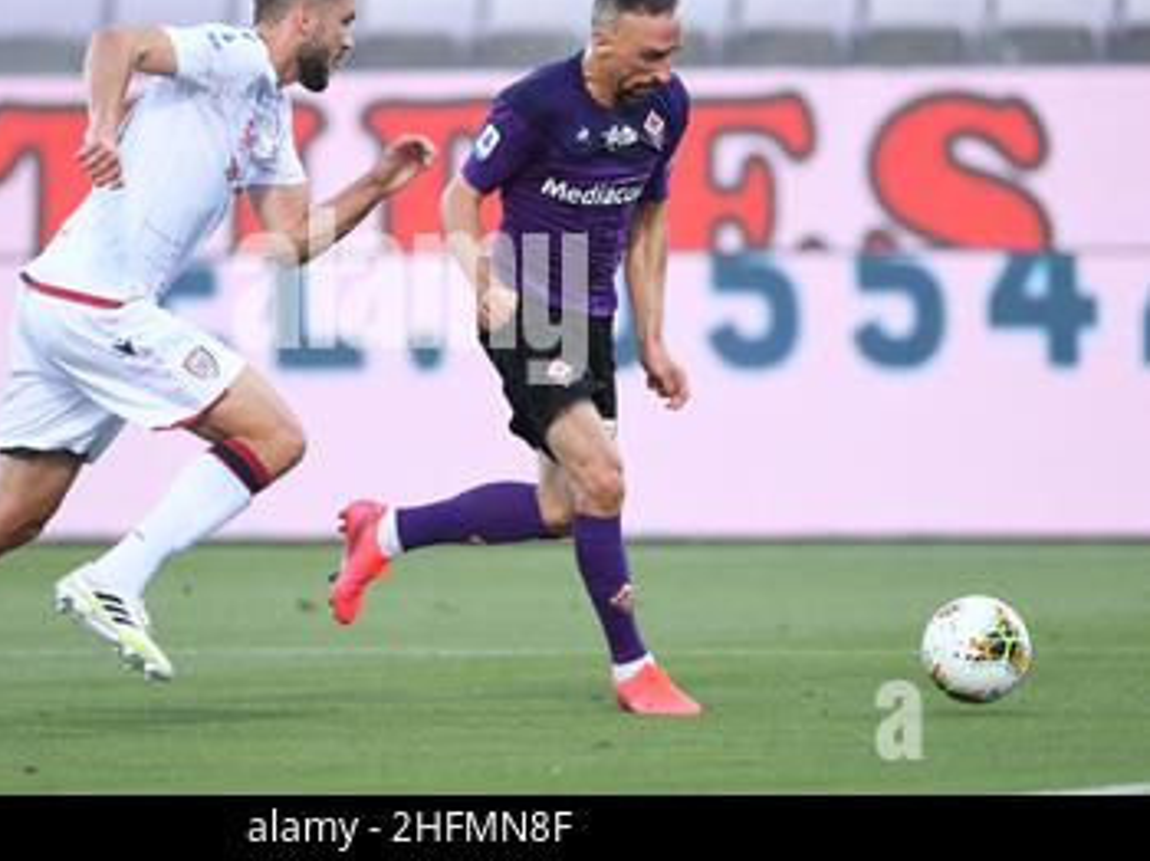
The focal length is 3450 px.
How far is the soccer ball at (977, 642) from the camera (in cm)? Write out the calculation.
Edge pixels: (920, 648), (1034, 648)
True span ≈ 31.3 cm
Span in the image = 1034 - 920 = 114 px
Depth = focal length * true span / span in the image = 3450 * 31.3 / 114 = 947.2 cm
